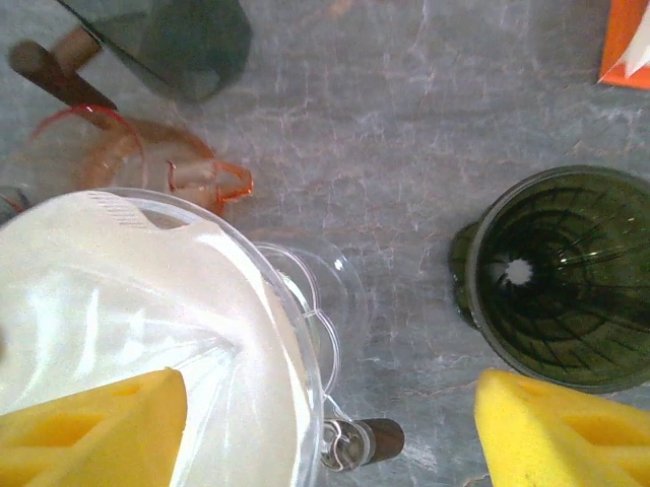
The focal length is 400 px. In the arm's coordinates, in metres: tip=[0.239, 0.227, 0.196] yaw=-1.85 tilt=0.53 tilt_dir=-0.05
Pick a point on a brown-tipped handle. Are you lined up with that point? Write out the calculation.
Brown-tipped handle: pixel (33, 61)
Going straight down, the gripper lands at: (366, 308)
Error right in the picture: about -0.168 m
Error up in the picture: about 0.137 m
Picture right, in the arm's axes = (cos(yaw), sin(yaw)) = (cos(-1.85), sin(-1.85)) = (-0.276, -0.961)
Picture up, in the arm's axes = (-sin(yaw), cos(yaw)) = (0.961, -0.276)
Move = error right * picture right + error up * picture up = -0.168 * (-0.276, -0.961) + 0.137 * (0.961, -0.276) = (0.178, 0.124) m
Target = tip + move = (0.239, 0.227) + (0.178, 0.124) = (0.417, 0.351) m
Distance to move = sqrt(0.178^2 + 0.124^2) = 0.217 m
Lined up (within 0.02 m)? 0.217 >= 0.02, so no
